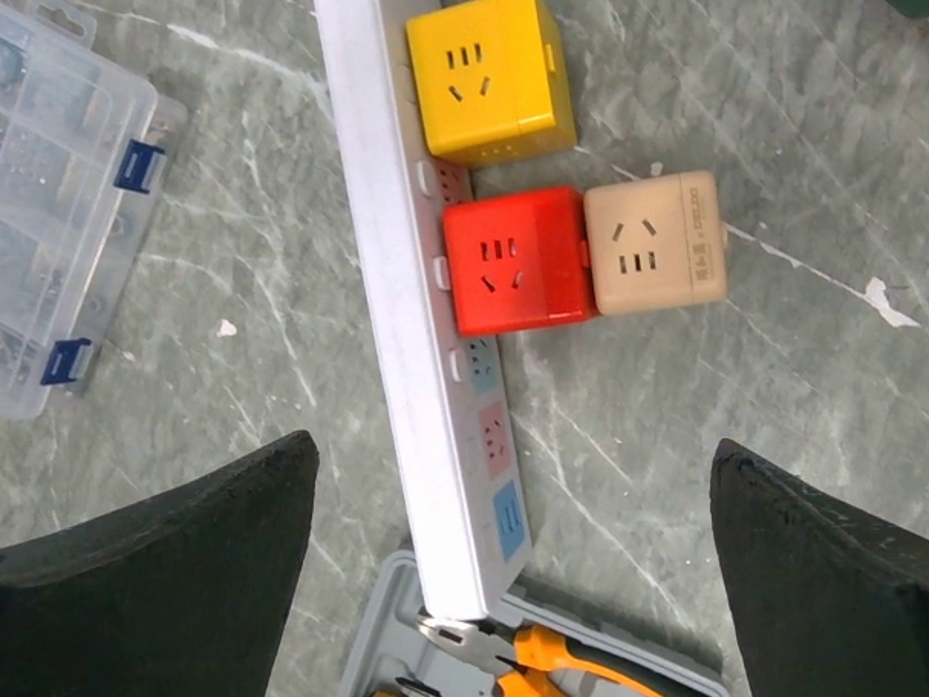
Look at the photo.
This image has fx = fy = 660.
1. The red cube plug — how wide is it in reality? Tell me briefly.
Something like 6.1 cm.
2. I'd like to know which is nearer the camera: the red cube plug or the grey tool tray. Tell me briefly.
Should be the red cube plug.
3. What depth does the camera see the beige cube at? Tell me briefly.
I'd estimate 28.4 cm.
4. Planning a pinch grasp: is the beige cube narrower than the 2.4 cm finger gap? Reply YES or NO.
NO
